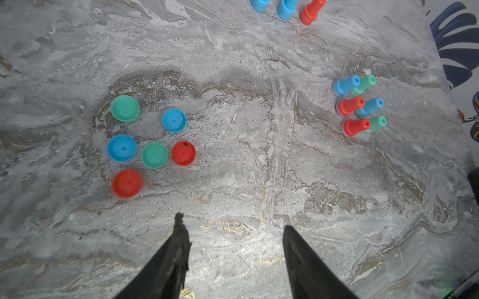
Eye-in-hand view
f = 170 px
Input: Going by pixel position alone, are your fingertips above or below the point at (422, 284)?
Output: above
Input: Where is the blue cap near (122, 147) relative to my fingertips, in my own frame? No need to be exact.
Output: 12cm to the left / 0cm up / 9cm forward
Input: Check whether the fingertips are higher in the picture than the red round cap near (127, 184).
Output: no
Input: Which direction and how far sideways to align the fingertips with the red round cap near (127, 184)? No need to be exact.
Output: 11cm to the left
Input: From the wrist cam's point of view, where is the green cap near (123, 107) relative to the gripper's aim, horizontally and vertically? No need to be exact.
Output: 12cm to the left / 4cm up
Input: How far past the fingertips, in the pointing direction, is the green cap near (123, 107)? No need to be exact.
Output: approx. 11cm
